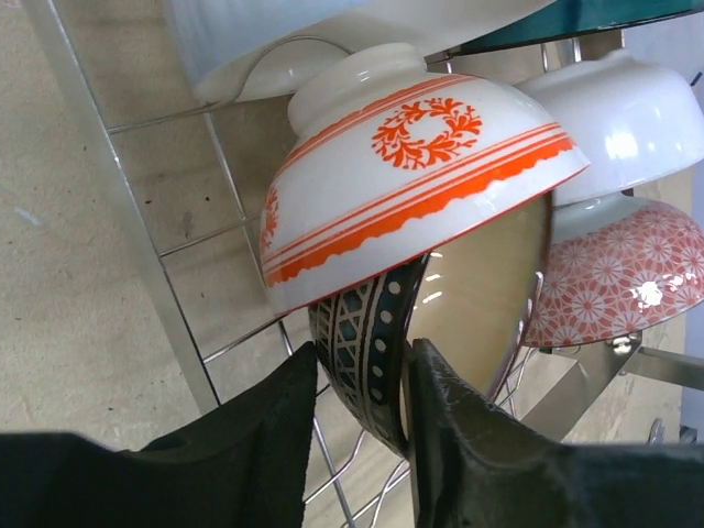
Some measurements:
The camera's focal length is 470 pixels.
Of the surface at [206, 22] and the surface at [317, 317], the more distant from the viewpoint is the surface at [317, 317].
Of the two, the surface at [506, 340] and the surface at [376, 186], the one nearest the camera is the surface at [376, 186].
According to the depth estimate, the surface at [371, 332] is 4.8 in from the camera.
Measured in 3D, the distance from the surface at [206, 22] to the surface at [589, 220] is 7.3 in.
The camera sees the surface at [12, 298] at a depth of 6.7 in.
